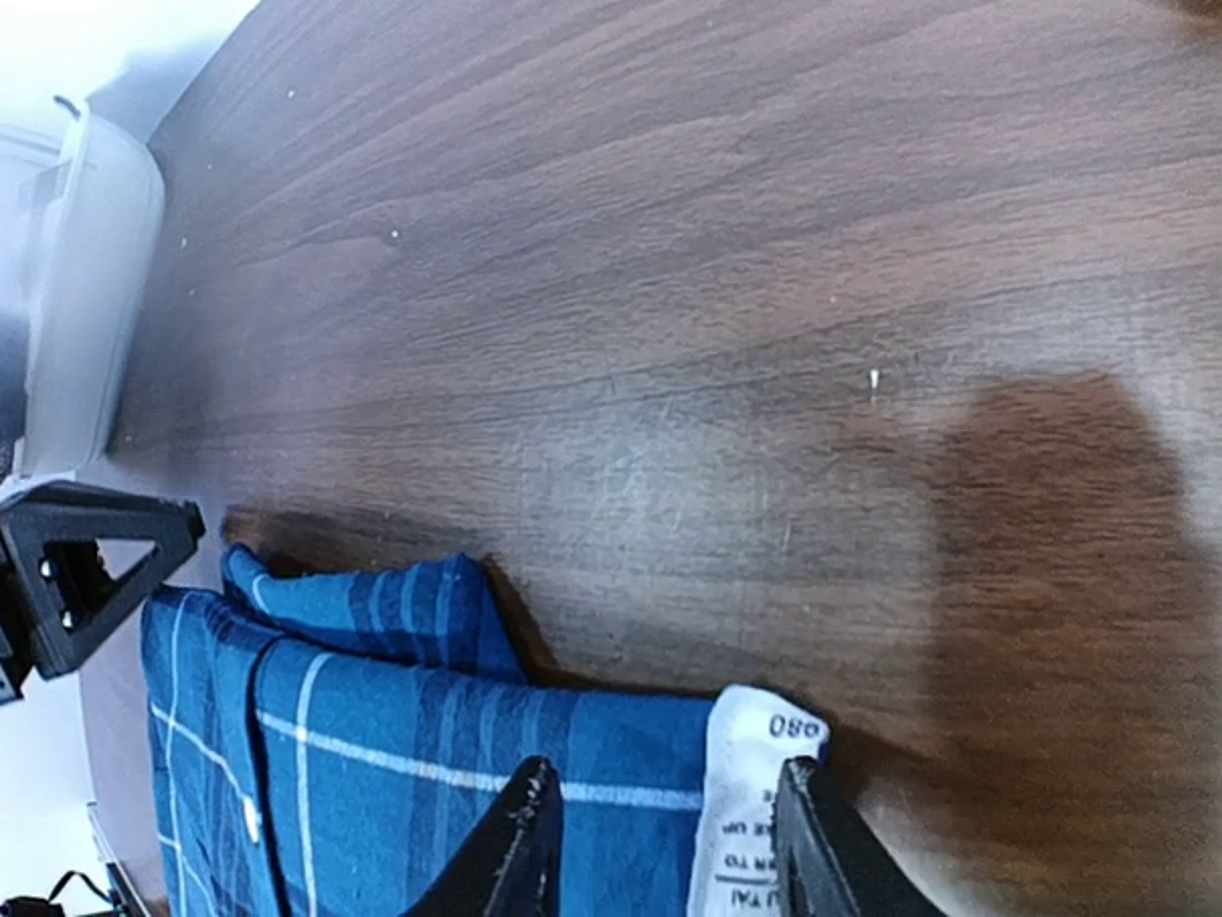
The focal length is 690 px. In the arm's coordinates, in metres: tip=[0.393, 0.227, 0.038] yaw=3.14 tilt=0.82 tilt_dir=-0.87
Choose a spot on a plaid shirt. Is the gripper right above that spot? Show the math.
Plaid shirt: pixel (344, 719)
Where the gripper would land: (682, 787)
Error right in the image ≈ -0.075 m
Error up in the image ≈ 0.000 m
Image right, in the arm's axes = (cos(yaw), sin(yaw)) = (cos(3.14), sin(3.14)) = (-1.000, 0.002)
Image up, in the arm's axes = (-sin(yaw), cos(yaw)) = (-0.002, -1.000)
Move = error right × image right + error up × image up = -0.075 × (-1.000, 0.002) + 0.000 × (-0.002, -1.000) = (0.075, 0.000) m
New position = tip + move = (0.393, 0.227) + (0.075, 0.000) = (0.468, 0.227) m
Length of the move = √(0.075² + 0.000²) = 0.075 m
Lined up (within 0.02 m)? 0.075 ≥ 0.02, so no
